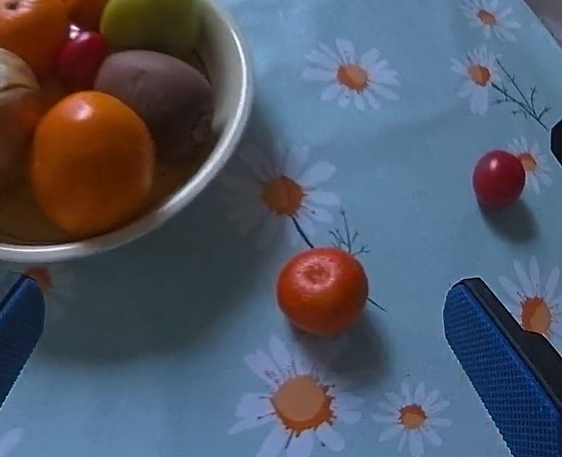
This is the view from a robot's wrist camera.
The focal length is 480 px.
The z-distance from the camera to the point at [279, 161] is 0.25 metres.
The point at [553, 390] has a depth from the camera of 0.07 metres.
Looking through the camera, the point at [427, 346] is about 0.22 metres away.
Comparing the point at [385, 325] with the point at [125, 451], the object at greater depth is the point at [385, 325].
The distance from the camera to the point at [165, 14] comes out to 0.22 metres.
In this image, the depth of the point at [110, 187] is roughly 0.18 metres.
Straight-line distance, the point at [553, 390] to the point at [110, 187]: 0.16 metres.
